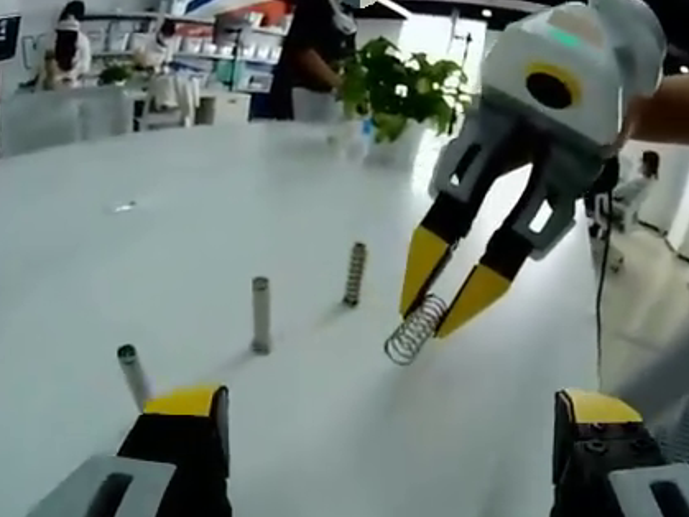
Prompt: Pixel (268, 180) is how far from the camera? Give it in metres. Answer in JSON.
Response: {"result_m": 0.603}

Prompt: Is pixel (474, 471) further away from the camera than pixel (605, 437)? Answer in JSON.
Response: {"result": true}

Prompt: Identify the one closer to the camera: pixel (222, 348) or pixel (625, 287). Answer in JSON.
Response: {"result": "pixel (222, 348)"}

